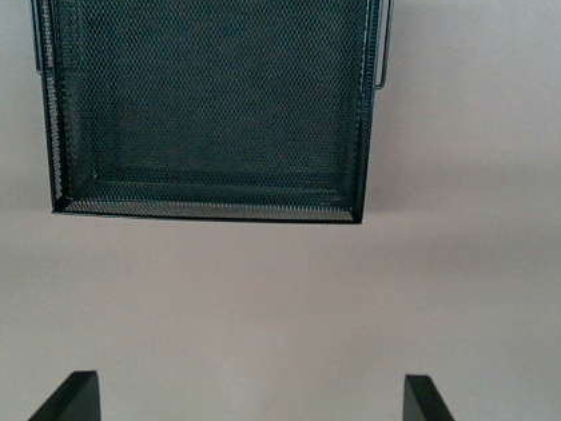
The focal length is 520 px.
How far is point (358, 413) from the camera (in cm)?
65.4
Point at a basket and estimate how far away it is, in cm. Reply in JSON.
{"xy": [211, 75], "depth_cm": 44.5}
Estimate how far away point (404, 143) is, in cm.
55.4
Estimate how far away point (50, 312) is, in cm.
59.8
